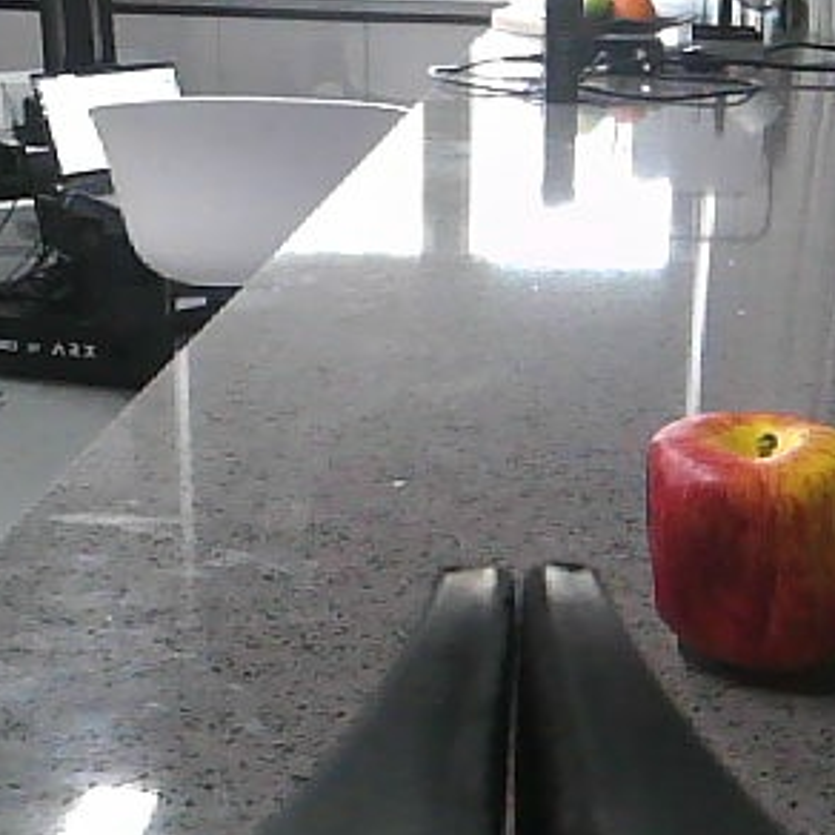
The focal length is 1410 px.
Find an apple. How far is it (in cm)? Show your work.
Pixel: (764, 544)
Endpoints: (760, 413), (760, 673)
Size in the image = 673 − 413 = 260 px
Real size ≈ 7.6 cm
Distance from the camera = focal length × real size ÷ size in the image = 1410 × 7.6 ÷ 260 = 41.2 cm
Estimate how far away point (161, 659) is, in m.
0.401
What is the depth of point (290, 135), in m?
2.536
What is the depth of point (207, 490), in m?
0.521
